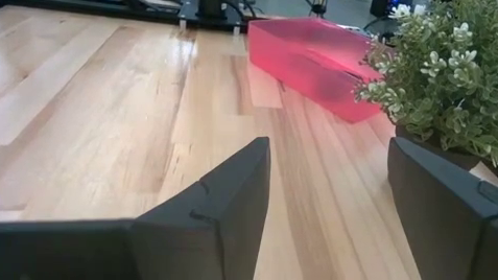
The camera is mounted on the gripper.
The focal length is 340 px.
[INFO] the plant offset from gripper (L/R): Right by 12 cm
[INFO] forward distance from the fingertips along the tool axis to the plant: 12 cm
